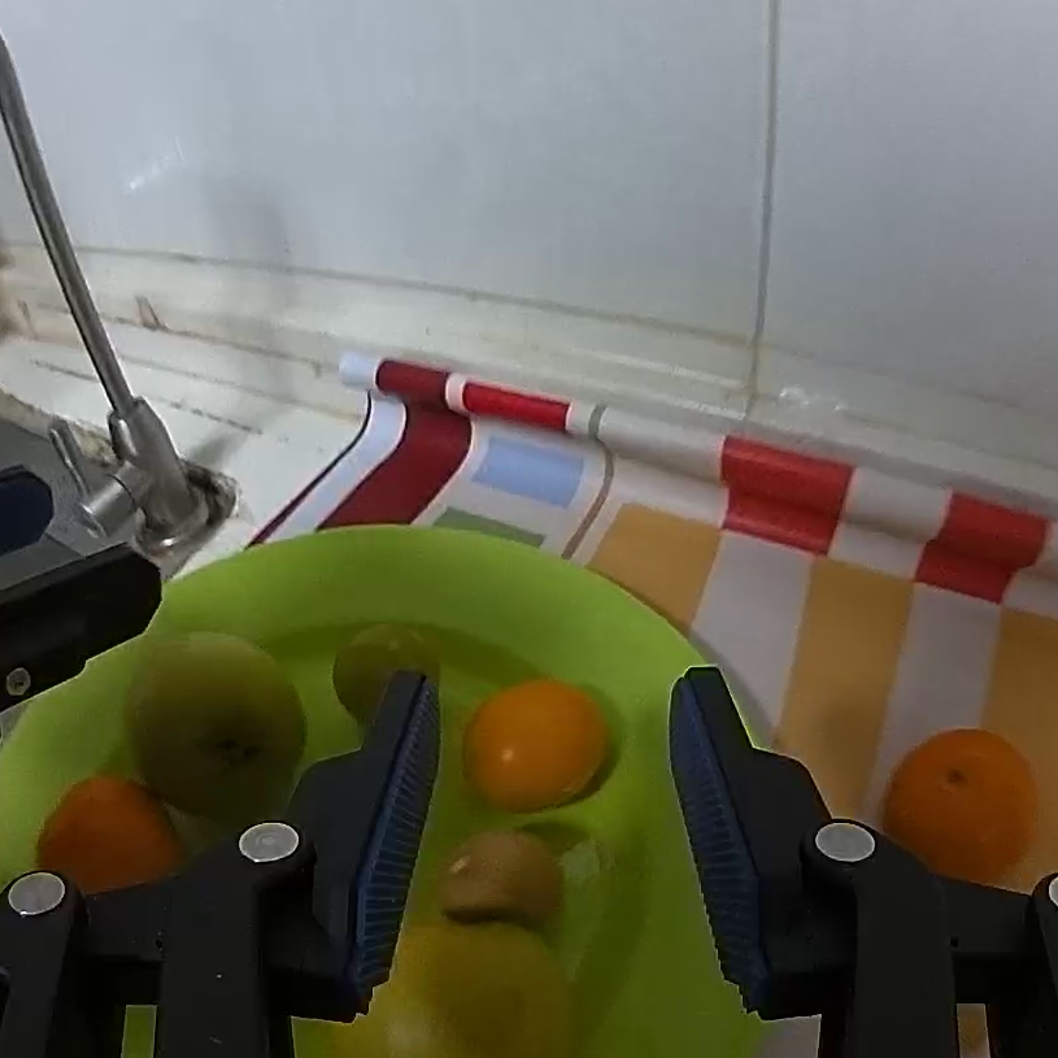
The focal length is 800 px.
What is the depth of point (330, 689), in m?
0.226
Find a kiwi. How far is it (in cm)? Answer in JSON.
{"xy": [500, 875], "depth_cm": 16.0}
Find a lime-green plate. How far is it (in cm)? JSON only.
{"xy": [648, 636], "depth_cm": 22.1}
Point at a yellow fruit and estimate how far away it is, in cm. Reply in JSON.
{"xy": [458, 1030], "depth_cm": 11.8}
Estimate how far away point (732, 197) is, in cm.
22.6
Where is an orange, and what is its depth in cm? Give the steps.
Pixel: (535, 741)
Endpoints: (462, 753), (612, 738)
Size in pixels = √((612 - 462)² + (753 - 738)²) = 151 px
Physical size ≈ 3.7 cm
Distance from the camera = focal length · physical size / size in pixels = 800 · 3.7 / 151 = 19.6 cm
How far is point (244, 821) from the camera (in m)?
0.182
